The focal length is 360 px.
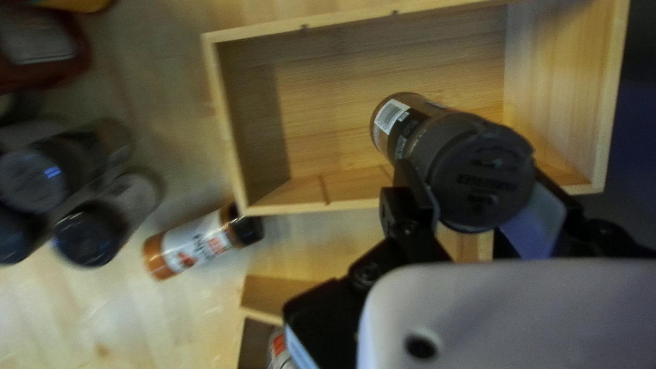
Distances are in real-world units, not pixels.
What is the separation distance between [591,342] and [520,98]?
12.18 inches

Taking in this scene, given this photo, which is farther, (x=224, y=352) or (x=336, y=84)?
(x=224, y=352)

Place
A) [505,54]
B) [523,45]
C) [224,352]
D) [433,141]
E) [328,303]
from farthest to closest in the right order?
[224,352] → [505,54] → [523,45] → [433,141] → [328,303]

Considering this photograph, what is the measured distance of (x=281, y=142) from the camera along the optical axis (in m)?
0.344

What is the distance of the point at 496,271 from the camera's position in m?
0.089

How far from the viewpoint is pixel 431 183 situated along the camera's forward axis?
0.137m

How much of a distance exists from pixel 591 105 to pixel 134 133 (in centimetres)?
37.6

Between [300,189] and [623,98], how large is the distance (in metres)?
0.382

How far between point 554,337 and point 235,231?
0.954ft

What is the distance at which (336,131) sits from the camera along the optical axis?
346 millimetres

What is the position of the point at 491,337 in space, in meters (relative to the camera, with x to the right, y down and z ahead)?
(0.033, 0.031, 0.070)

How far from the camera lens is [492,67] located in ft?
1.116

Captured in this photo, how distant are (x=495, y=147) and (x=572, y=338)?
77mm

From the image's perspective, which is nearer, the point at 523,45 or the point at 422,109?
the point at 422,109

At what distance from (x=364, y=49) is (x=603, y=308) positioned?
0.289 metres

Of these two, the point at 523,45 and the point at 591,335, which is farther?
the point at 523,45

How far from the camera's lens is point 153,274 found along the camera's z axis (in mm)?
336

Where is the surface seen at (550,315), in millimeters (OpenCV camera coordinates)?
(47, 28, 74)

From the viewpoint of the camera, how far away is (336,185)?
0.323 metres

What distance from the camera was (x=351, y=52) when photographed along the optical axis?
0.325 m

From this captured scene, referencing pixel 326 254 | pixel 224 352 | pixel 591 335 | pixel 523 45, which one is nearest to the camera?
pixel 591 335

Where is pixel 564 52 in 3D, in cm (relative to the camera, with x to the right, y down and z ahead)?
(18.3, -9.5, 26.9)

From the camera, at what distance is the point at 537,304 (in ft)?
0.251
